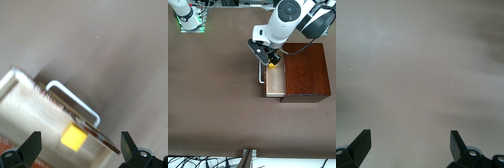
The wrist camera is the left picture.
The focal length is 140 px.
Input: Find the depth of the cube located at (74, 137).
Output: The estimated depth of the cube located at (74, 137) from the camera is 0.333 m.
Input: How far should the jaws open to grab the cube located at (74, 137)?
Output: The span of the cube located at (74, 137) from edge to edge is 0.059 m.
